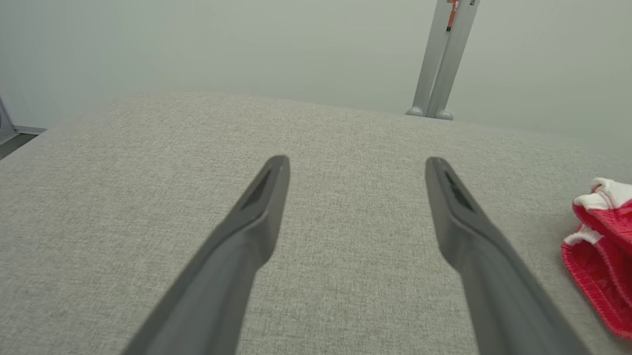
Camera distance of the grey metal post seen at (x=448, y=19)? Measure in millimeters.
Approx. 591 mm
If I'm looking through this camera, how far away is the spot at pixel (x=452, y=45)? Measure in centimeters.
Approx. 61.9 cm
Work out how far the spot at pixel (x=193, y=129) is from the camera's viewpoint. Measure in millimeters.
Approx. 342 mm
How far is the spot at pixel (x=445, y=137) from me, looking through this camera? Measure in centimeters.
Approx. 35.9 cm
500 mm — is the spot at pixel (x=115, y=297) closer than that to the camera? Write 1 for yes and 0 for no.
1
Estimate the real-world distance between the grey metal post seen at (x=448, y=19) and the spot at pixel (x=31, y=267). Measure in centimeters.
Approx. 67.4 cm
